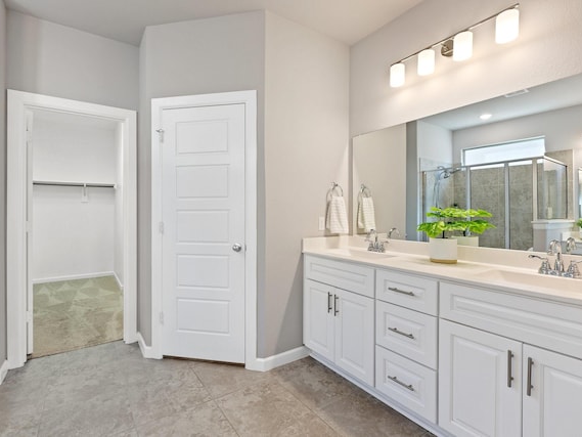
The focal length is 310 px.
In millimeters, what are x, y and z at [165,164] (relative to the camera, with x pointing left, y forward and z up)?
(1025, 2447, 440)

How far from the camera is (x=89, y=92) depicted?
102 inches

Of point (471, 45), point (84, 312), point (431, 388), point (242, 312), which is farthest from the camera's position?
point (84, 312)

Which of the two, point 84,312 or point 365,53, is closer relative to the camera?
point 365,53

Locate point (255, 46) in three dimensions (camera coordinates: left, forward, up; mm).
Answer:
(279, 2345, 1318)

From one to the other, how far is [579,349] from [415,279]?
2.20 ft

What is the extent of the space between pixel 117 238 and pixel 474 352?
5086 millimetres

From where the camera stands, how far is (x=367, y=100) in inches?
106

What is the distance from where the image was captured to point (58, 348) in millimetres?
2591

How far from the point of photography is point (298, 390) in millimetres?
2090

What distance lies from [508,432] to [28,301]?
3240 millimetres

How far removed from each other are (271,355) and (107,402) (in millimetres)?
1127

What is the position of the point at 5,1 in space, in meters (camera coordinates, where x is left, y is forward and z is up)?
(2.09, 2.15, 1.59)

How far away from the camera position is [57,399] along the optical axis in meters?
1.91

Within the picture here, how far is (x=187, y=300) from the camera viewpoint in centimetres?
246

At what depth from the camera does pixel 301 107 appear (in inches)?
100

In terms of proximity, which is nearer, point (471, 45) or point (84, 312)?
point (471, 45)

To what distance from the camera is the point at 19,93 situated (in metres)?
2.27

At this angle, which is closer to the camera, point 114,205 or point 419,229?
point 419,229

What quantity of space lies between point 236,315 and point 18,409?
4.68 ft

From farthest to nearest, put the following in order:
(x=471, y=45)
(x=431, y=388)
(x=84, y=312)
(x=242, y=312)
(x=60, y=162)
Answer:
(x=60, y=162)
(x=84, y=312)
(x=242, y=312)
(x=471, y=45)
(x=431, y=388)

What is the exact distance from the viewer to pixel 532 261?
1.78m

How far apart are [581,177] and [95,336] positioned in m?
3.82
